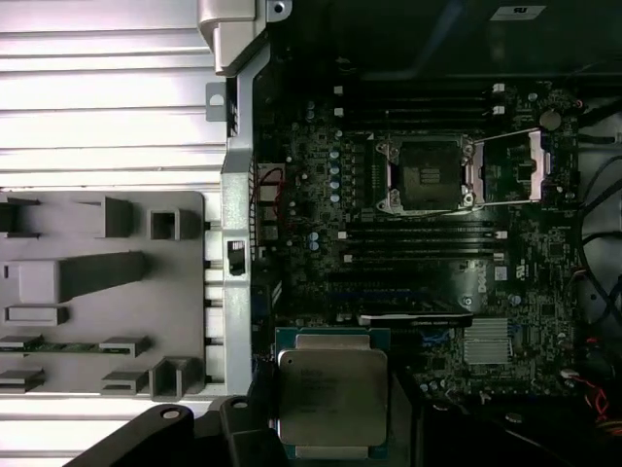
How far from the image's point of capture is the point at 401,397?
125 mm

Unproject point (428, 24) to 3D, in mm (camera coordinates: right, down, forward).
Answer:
(82, -149, 263)

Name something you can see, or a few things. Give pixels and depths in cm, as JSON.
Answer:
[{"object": "cpu", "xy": [332, 394], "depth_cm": 14.4}]

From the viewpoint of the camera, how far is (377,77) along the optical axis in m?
0.362

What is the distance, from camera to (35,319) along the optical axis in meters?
0.383

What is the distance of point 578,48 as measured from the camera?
0.305 metres

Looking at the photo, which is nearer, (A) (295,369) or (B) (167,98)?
(A) (295,369)

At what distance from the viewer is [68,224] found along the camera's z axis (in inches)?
15.42

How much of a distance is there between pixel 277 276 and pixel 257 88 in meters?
0.161

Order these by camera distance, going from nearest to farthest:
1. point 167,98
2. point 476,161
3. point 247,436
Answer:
point 247,436 → point 476,161 → point 167,98

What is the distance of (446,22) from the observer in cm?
26.3

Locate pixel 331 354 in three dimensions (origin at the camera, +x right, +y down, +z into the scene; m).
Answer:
(0.009, 0.043, 0.145)

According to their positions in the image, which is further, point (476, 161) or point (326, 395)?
point (476, 161)

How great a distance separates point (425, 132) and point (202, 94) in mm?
225

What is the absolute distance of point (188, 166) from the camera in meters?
0.394

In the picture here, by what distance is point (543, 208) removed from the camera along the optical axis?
1.205 ft

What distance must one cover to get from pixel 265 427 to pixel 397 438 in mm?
52

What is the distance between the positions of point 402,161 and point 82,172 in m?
0.327
